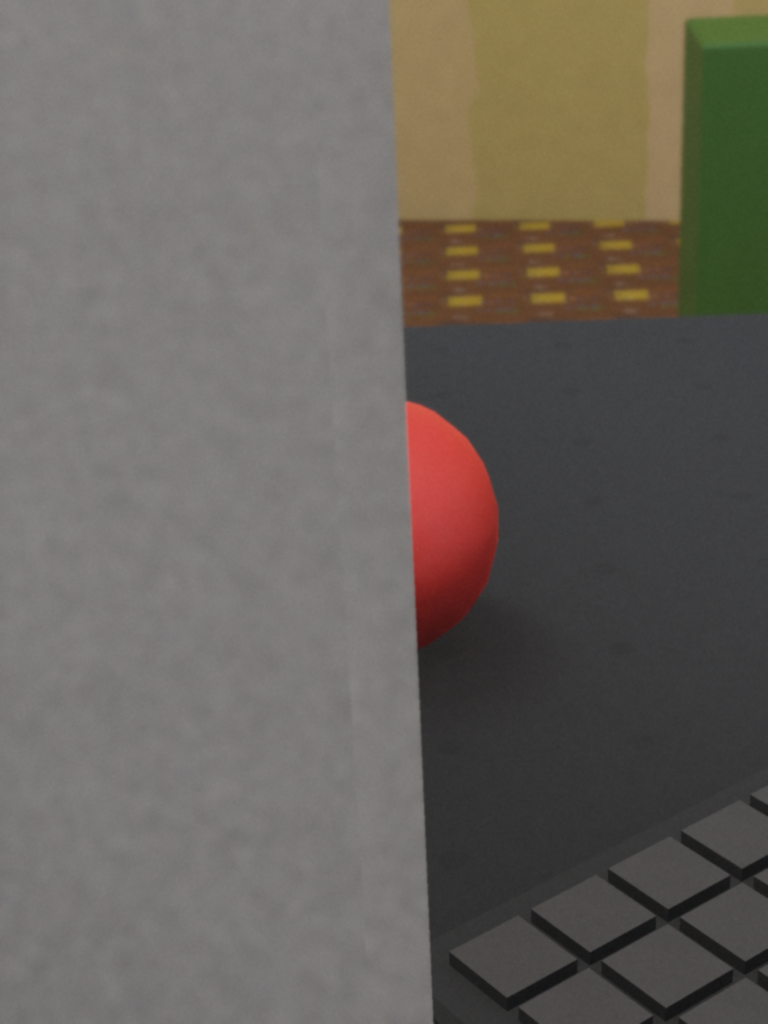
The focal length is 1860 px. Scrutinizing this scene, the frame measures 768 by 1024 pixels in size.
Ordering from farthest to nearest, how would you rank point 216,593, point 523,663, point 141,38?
point 523,663 > point 216,593 > point 141,38

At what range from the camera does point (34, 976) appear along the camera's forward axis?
0.217 m

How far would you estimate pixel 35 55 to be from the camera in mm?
175

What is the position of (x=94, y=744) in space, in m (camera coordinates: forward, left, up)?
(0.206, 0.032, -0.026)

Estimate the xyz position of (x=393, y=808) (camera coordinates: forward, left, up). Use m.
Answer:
(0.224, -0.001, -0.036)

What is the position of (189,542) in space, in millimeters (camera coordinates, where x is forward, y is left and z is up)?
(199, 21, -3)

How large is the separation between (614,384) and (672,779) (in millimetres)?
234

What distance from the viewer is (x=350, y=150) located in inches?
7.45

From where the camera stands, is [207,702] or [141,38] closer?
[141,38]

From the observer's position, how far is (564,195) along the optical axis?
12.393 feet

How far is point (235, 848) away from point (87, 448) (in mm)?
53

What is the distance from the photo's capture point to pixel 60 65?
175mm

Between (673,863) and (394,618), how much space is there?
0.157 meters

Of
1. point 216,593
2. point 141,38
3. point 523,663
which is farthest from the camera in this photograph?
point 523,663

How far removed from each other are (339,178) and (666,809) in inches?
9.30

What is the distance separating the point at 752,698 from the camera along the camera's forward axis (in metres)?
0.435

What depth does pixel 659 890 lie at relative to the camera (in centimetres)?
34.3

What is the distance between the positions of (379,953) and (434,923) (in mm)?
135

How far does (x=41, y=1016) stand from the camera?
219 millimetres

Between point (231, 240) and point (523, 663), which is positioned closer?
point (231, 240)

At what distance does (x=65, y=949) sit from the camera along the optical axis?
0.710ft

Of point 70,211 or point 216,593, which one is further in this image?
point 216,593
